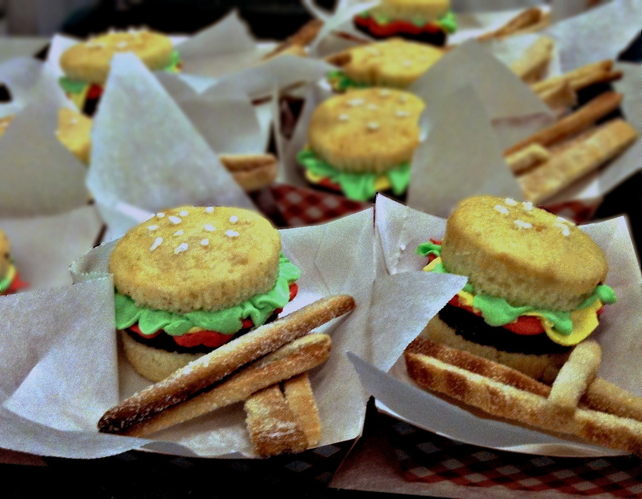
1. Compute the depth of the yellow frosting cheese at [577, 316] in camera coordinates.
About 35.8 cm.
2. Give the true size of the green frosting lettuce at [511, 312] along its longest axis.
About 7.4 cm.
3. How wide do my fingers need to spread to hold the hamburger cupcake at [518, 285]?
About 6.5 cm.
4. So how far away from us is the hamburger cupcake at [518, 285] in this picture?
About 35.1 cm.
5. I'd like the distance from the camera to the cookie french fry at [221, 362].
About 32.8 cm.
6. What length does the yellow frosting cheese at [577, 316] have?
About 6.5 cm.
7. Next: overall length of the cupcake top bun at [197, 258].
About 6.3 cm.
